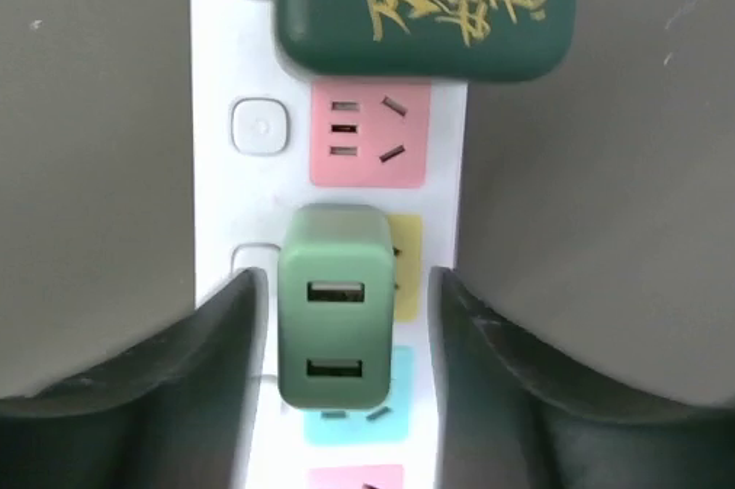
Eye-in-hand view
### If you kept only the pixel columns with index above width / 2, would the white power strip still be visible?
no

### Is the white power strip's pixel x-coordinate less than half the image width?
yes

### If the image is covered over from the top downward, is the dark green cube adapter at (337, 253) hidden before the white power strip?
no

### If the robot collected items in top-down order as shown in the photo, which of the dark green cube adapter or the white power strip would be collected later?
the dark green cube adapter

